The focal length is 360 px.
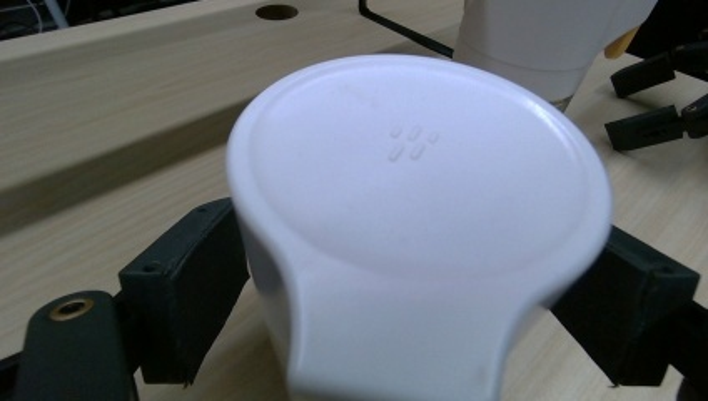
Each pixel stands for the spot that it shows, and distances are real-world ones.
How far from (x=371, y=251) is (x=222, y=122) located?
0.718ft

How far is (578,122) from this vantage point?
29.1 cm

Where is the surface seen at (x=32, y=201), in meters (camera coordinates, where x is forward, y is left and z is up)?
(0.195, 0.175, 0.000)

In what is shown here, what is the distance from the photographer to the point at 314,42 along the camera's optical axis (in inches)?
13.90

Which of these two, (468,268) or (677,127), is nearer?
(468,268)

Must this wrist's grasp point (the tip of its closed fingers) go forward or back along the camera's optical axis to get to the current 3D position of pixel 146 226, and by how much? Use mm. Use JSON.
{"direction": "forward", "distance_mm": 77}

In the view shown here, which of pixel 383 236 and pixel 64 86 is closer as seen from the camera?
pixel 383 236

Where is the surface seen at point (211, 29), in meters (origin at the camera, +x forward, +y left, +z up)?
(0.360, 0.143, 0.171)

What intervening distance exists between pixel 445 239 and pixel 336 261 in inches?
0.90

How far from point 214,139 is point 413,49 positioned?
217mm

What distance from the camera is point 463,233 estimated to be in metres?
0.075

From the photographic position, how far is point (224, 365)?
5.79 inches

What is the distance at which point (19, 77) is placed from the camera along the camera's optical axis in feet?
0.907

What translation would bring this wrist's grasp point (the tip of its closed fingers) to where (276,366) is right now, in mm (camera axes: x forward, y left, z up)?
(34, 41, -60)

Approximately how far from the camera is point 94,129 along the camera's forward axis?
24.1 cm

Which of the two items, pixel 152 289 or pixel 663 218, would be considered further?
pixel 663 218

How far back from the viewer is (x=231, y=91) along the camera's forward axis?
28.5cm

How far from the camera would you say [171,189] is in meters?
0.209

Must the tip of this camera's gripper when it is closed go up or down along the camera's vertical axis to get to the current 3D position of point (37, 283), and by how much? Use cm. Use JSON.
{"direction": "down", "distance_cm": 3.0}

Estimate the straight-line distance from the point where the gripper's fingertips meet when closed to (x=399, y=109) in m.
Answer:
0.036

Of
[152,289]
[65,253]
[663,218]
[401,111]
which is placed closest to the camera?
[152,289]

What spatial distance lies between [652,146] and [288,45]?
0.316 metres

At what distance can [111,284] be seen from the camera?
167mm

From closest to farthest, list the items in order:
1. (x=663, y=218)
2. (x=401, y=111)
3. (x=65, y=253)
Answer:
1. (x=401, y=111)
2. (x=65, y=253)
3. (x=663, y=218)

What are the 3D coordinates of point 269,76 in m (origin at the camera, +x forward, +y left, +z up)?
(0.304, 0.071, 0.105)

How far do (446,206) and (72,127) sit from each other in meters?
0.269

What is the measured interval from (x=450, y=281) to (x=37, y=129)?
0.949 feet
